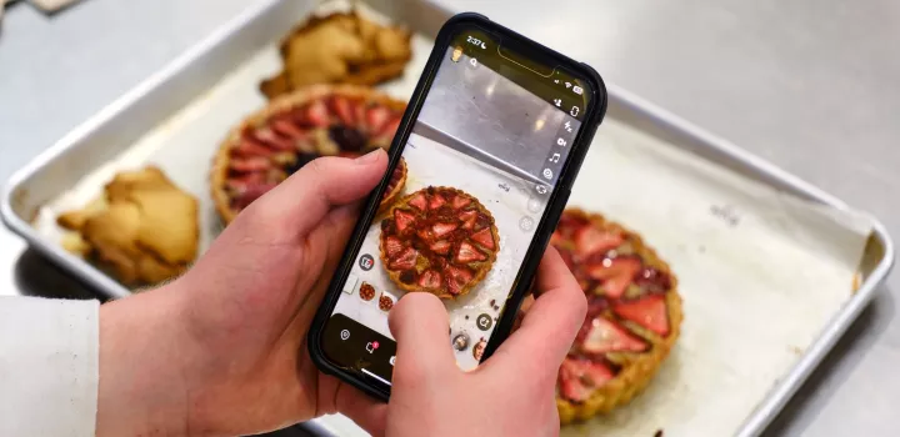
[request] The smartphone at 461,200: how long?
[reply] 14.7 cm.
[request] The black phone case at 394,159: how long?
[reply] 14.9 cm.
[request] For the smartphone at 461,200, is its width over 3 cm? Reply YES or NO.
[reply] YES.
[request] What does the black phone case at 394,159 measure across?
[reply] 7.0 cm.
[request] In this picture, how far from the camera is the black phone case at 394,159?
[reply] 50.2 cm.
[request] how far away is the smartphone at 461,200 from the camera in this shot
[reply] 50.0 cm.
